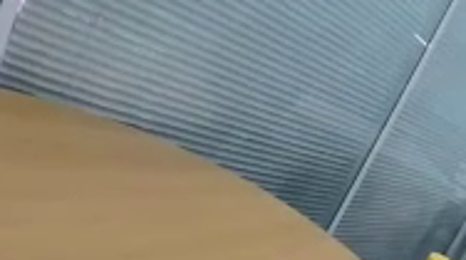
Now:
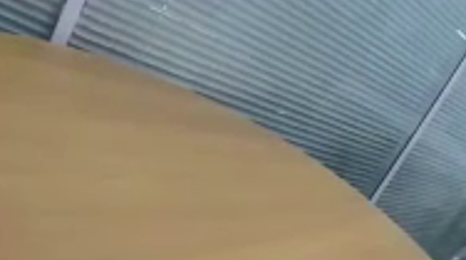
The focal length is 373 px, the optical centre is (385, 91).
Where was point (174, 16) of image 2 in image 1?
[108, 46]
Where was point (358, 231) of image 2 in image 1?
[309, 259]
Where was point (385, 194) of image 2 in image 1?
[348, 213]
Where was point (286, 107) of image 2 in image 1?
[235, 133]
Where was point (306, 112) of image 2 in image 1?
[257, 136]
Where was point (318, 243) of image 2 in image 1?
out of view
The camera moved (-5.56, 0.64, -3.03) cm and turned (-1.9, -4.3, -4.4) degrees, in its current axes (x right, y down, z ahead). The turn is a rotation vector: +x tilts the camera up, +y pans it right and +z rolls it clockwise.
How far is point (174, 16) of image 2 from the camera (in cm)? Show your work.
In image 1: (108, 46)
Lens distortion: too large to triangulate
Estimated depth ≈ 71.7 cm
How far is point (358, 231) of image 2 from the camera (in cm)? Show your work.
In image 1: (309, 259)
Lens distortion: too large to triangulate
Estimated depth ≈ 64.5 cm
